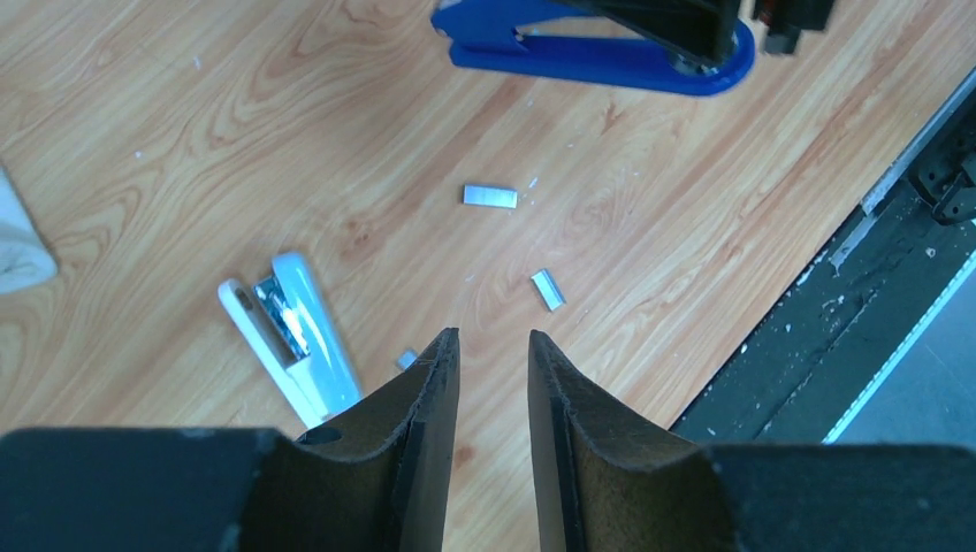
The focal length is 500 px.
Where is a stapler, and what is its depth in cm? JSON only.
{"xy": [279, 313], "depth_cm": 29.4}
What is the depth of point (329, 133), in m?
0.314
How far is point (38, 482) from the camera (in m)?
0.031
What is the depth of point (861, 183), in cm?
41.0
